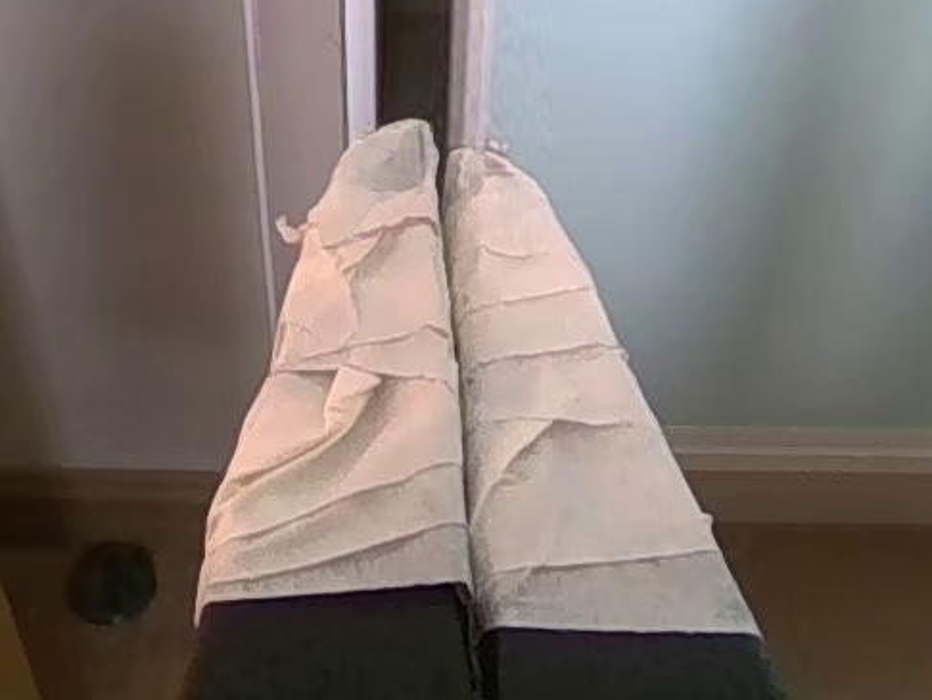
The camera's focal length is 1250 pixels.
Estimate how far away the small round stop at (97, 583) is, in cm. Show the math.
Actual size ≈ 6.7 cm
Edge pixels: (64, 583), (158, 583)
Size in the image = 158 - 64 = 94 px
Depth = focal length * actual size / size in the image = 1250 * 6.7 / 94 = 89.1 cm
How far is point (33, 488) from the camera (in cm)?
91.4
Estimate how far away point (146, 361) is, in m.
0.824
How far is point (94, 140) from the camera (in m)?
0.698
